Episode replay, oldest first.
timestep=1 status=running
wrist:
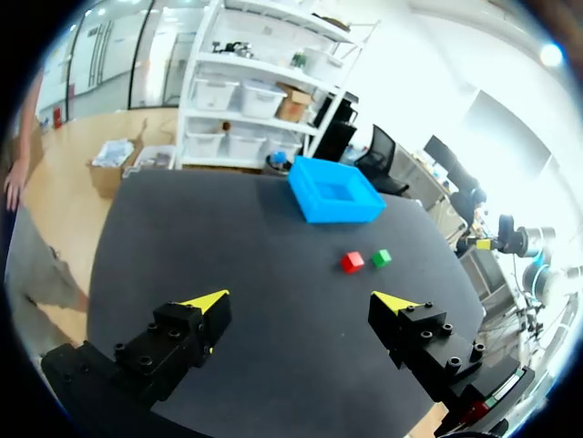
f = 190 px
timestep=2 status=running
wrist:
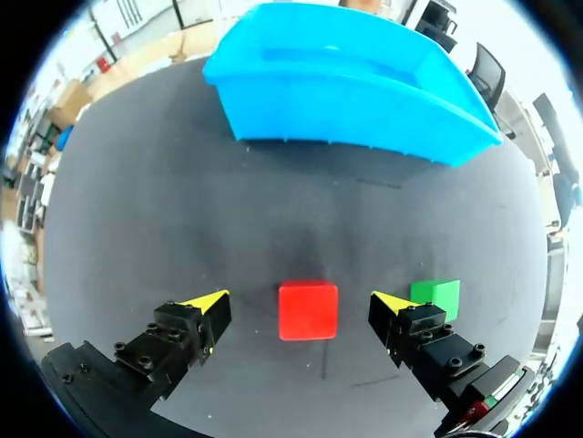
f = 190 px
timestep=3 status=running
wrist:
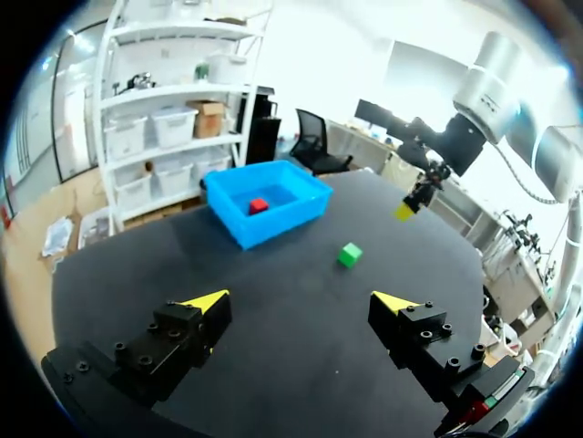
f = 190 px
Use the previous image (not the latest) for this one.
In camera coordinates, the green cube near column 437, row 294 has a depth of 9.7 centimetres.
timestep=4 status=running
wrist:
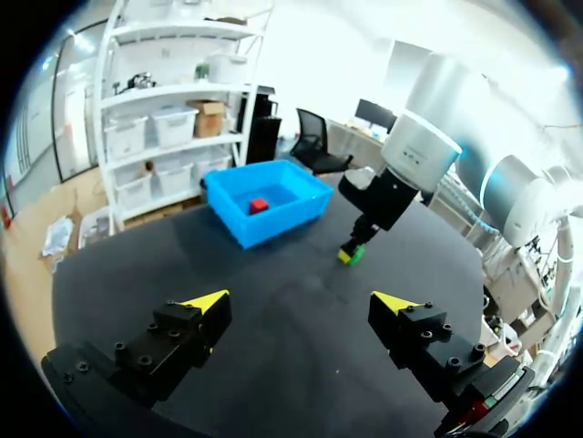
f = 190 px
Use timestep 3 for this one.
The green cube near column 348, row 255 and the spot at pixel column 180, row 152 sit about 159.2 centimetres from each other.
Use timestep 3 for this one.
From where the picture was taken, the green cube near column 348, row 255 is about 34.0 centimetres away.
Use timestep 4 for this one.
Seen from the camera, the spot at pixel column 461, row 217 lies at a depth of 203.7 centimetres.
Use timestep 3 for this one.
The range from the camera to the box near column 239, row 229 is 30.3 centimetres.
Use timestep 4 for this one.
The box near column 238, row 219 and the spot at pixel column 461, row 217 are 298.1 centimetres apart.
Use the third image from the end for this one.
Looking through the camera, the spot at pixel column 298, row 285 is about 9.4 centimetres away.
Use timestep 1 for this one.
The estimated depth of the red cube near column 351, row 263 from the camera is 35.8 centimetres.
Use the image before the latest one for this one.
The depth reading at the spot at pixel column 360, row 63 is 228.7 centimetres.
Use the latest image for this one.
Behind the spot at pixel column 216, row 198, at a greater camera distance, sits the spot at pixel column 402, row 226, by 18.9 centimetres.
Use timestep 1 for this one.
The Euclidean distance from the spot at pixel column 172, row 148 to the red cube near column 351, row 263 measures 159.0 centimetres.
